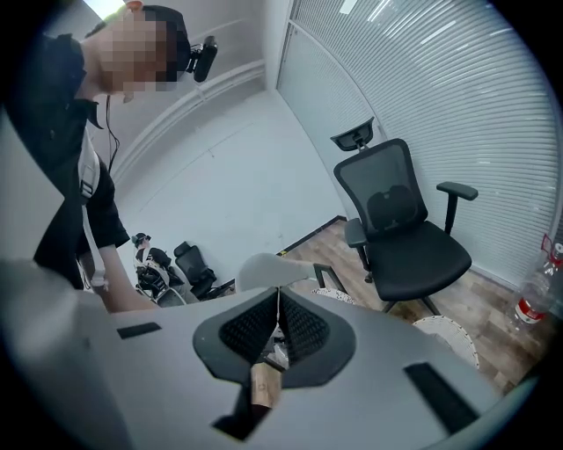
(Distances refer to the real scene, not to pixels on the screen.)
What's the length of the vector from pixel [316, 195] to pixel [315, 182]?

Close to 22.0 cm.

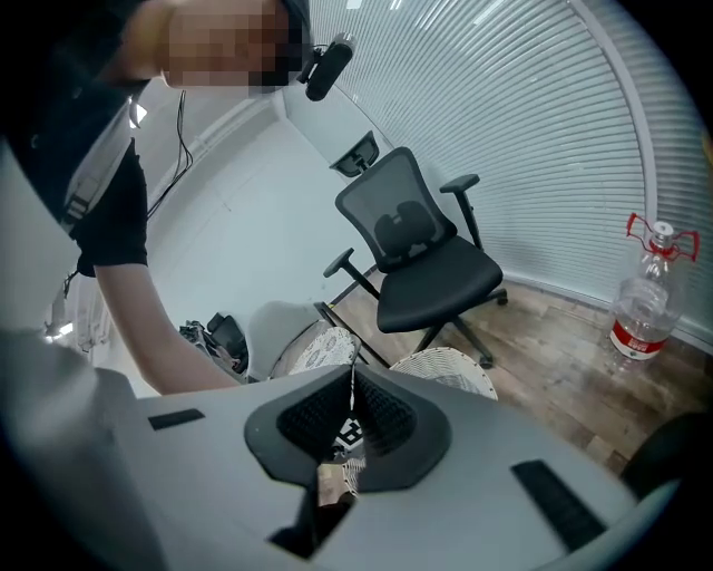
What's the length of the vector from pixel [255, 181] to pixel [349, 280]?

Close to 192.6 cm.

